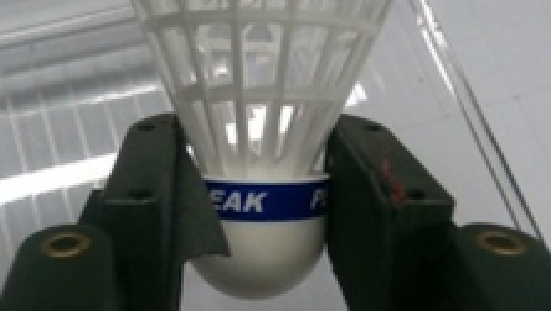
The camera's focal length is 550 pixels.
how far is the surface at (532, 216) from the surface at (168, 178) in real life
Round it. 16 cm
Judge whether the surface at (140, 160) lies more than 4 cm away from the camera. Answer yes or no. Yes
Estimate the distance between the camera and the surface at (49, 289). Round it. 6 cm
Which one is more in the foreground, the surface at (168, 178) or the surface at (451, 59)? The surface at (168, 178)
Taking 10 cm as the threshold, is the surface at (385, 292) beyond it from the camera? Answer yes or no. No
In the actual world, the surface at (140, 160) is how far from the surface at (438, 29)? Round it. 17 cm
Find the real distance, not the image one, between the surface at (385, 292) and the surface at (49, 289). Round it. 5 cm
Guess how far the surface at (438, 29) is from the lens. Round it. 23 cm
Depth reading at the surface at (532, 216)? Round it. 20 cm
